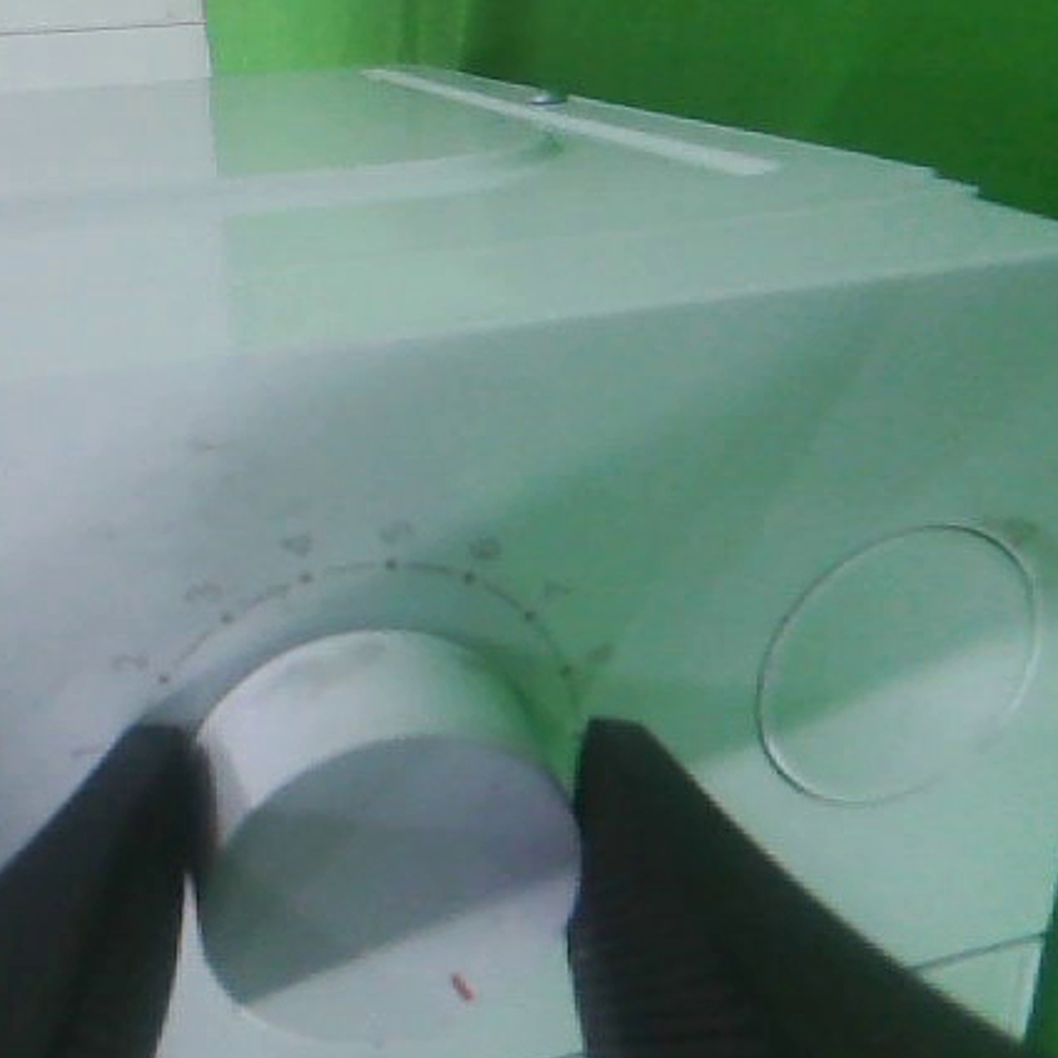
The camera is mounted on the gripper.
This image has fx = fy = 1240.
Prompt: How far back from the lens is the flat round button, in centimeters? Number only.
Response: 13.2

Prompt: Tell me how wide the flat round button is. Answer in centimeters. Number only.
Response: 3.3

